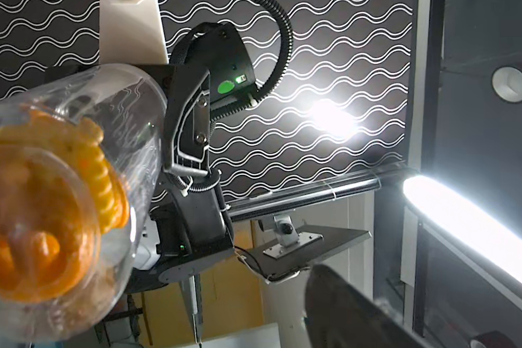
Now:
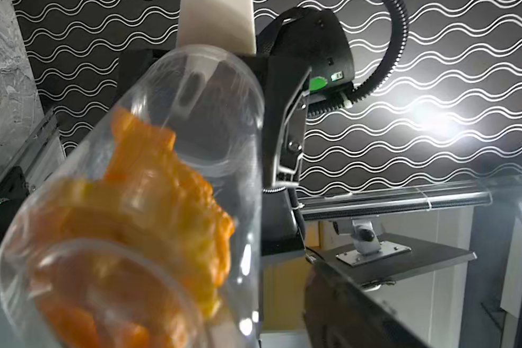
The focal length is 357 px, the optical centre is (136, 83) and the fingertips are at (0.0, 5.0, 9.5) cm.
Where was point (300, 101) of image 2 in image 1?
[201, 99]
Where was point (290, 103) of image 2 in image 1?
[189, 100]
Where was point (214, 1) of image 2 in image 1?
[128, 20]
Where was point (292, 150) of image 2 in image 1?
[199, 142]
